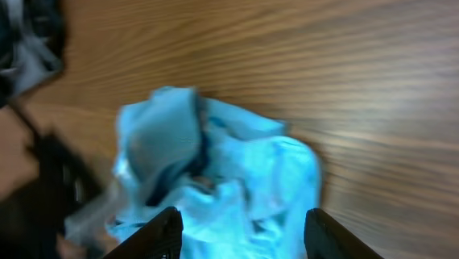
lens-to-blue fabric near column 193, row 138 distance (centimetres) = 27
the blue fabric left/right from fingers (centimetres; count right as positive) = -5
